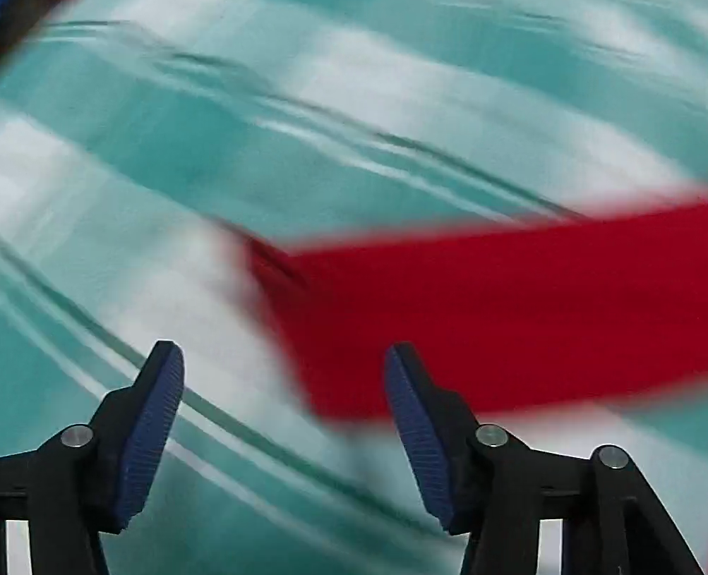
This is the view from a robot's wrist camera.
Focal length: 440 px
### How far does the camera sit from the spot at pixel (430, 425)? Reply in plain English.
The z-distance from the camera to the spot at pixel (430, 425) is 89 mm.

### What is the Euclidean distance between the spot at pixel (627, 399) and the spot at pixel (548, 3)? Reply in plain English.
Measured in 3D, the distance from the spot at pixel (627, 399) to the spot at pixel (548, 3) is 306 mm.

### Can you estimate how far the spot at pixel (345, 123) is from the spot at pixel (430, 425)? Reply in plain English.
Straight-line distance, the spot at pixel (430, 425) to the spot at pixel (345, 123): 191 mm.

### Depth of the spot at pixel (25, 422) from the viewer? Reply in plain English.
The image puts the spot at pixel (25, 422) at a depth of 155 mm.

